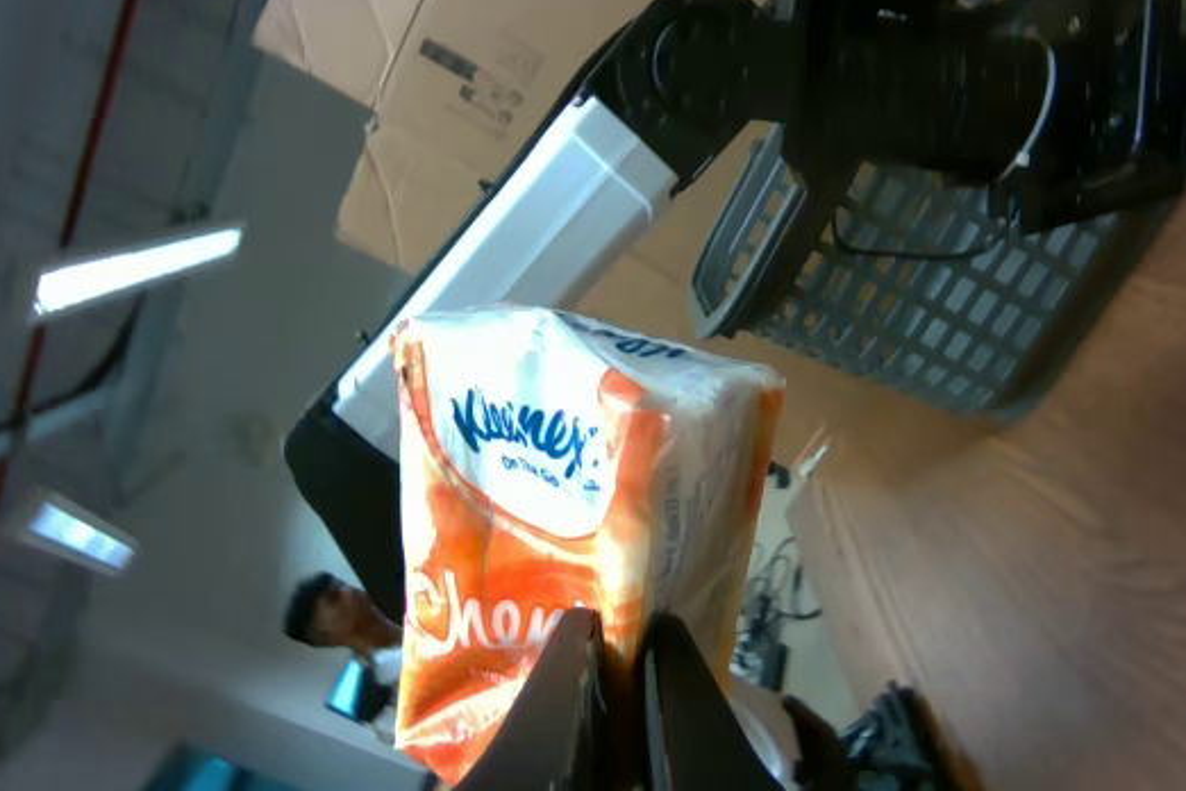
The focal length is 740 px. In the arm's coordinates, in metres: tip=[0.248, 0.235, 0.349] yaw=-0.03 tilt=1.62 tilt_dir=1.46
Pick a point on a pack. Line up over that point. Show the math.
Pack: at (573, 519)
Going straight down, the gripper lands at: (632, 649)
Offset right in the image ≈ 0.011 m (measured parallel to the ground, though from here the point appears left of the landing spot)
Offset up in the image ≈ 0.003 m
Image right, in the arm's axes = (cos(yaw), sin(yaw)) = (cos(-0.03), sin(-0.03)) = (1.000, -0.030)
Image up, in the arm's axes = (-sin(yaw), cos(yaw)) = (0.030, 1.000)
Move = offset right · image right + offset up · image up = 0.011 · (1.000, -0.030) + 0.003 · (0.030, 1.000) = (0.011, 0.003) m
Goal = tip + move = (0.248, 0.235) + (0.011, 0.003) = (0.259, 0.238) m
Length of the move = √(0.011² + 0.003²) = 0.011 m
Lined up to begin with (within 0.02 m)? 0.011 < 0.02, so yes
